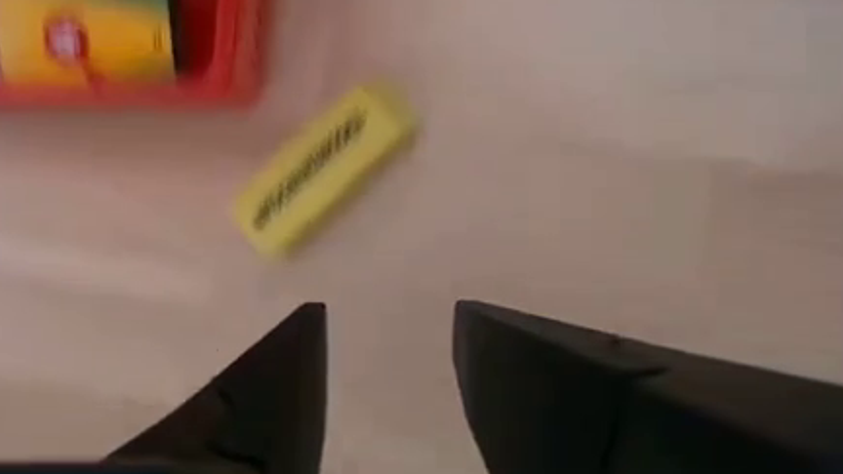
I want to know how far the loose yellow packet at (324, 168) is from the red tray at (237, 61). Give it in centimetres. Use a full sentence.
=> The Euclidean distance from the loose yellow packet at (324, 168) to the red tray at (237, 61) measures 3.9 centimeters.
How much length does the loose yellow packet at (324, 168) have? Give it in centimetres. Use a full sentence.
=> The actual length of the loose yellow packet at (324, 168) is close to 6.1 centimeters.
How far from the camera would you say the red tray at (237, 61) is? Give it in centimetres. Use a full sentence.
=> From the lens, the red tray at (237, 61) is about 17.7 centimeters away.
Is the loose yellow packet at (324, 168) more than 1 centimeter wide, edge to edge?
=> Yes
